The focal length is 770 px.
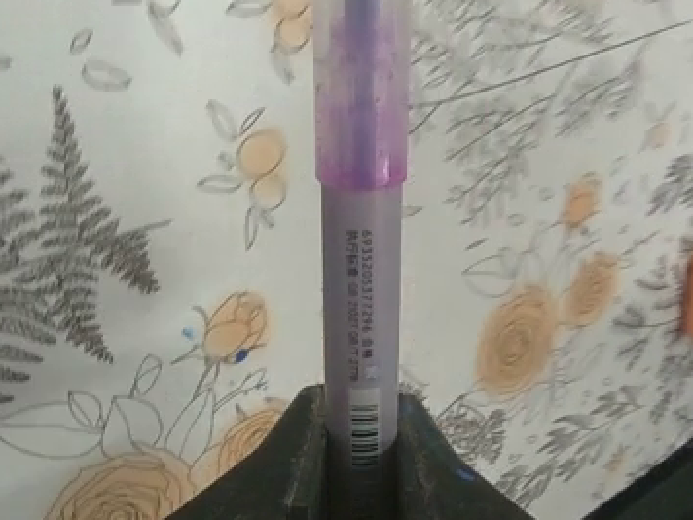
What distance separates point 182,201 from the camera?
7.01 inches

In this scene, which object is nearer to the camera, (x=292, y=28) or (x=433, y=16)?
(x=292, y=28)

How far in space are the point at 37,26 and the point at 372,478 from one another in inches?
4.22

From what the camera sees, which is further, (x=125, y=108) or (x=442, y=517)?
(x=125, y=108)

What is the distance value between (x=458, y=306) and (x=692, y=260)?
0.144 meters

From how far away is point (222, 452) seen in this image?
203 millimetres

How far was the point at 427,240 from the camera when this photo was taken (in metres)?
0.229

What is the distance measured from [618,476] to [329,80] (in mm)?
316

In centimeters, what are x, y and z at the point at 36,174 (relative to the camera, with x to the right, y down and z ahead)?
(-6.3, -1.7, 15.7)

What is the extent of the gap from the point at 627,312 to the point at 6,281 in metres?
0.240

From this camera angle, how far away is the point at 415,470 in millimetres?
99

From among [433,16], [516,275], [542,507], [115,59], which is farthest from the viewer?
[542,507]

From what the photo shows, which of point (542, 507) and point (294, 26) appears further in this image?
point (542, 507)

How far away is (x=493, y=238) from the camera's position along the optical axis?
24.7 cm

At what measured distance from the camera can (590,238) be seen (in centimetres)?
28.0

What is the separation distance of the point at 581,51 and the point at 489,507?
0.197 m

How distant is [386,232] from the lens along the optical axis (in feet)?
0.295

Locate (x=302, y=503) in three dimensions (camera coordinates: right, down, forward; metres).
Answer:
(-0.005, 0.029, 0.088)

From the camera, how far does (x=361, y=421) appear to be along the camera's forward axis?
0.342 feet

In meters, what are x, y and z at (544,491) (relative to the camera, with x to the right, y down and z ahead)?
(0.082, 0.096, 0.308)

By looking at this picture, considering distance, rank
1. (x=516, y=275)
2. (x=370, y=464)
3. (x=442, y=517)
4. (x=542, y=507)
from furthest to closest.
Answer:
(x=542, y=507)
(x=516, y=275)
(x=370, y=464)
(x=442, y=517)

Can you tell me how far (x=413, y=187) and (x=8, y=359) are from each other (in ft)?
0.379

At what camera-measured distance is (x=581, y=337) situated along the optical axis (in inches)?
11.56
